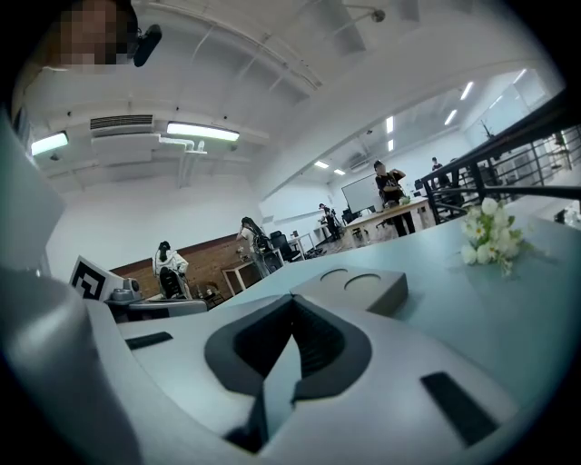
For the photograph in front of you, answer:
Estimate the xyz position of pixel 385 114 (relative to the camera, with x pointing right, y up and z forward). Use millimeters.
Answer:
(1476, 1817, 1546)

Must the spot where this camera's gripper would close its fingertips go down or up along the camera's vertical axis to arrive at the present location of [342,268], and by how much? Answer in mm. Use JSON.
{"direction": "down", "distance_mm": 61}

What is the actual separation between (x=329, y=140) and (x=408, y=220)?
2.02 m

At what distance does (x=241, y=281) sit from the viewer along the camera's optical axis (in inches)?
91.34

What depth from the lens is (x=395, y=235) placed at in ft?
9.39

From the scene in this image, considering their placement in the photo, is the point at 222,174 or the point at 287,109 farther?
the point at 222,174

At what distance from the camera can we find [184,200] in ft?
8.14

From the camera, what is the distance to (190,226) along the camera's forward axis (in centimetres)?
245.1

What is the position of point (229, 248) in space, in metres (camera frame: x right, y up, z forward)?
(-1.469, -0.444, 3.022)

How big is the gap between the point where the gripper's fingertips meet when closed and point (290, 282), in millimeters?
507

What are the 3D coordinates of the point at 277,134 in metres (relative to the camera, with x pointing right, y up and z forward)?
(-0.354, 2.243, 2.880)

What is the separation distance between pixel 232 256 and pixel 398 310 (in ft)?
10.78

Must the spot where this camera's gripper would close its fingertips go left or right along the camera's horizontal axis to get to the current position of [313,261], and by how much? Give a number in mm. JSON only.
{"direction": "right", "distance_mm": 131}

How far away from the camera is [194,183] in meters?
2.71

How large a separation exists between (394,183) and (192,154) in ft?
11.24

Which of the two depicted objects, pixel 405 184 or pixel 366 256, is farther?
pixel 405 184

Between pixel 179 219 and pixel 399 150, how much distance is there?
7677 mm

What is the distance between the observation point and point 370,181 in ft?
11.63

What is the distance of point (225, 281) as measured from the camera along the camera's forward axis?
2.75m

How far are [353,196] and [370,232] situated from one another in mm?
1361

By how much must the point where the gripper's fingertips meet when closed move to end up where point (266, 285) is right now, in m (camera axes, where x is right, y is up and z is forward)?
(-0.124, -0.232, 0.554)

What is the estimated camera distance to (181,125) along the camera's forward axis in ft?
4.28

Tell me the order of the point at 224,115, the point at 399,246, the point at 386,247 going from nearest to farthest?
the point at 399,246, the point at 386,247, the point at 224,115

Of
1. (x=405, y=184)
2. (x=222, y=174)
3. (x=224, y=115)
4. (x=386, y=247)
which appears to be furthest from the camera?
(x=405, y=184)

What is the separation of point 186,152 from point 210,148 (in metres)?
0.84

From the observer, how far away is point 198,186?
276.5 cm

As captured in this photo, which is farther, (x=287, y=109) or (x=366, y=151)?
(x=366, y=151)
